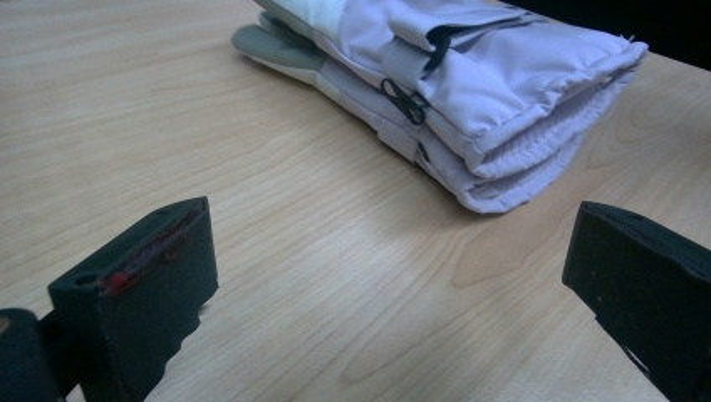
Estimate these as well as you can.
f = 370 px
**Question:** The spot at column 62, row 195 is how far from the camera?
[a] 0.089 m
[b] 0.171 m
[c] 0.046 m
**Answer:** b

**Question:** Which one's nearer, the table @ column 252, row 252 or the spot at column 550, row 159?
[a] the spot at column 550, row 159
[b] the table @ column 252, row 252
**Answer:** b

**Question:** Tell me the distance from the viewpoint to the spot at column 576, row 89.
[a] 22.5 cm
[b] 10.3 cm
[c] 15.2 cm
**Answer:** c

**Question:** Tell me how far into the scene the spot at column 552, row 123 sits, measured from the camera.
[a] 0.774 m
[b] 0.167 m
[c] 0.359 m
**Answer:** b

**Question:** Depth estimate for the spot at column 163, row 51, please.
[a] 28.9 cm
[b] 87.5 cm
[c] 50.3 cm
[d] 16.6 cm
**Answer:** a

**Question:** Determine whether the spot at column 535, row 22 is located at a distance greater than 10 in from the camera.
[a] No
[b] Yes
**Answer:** a

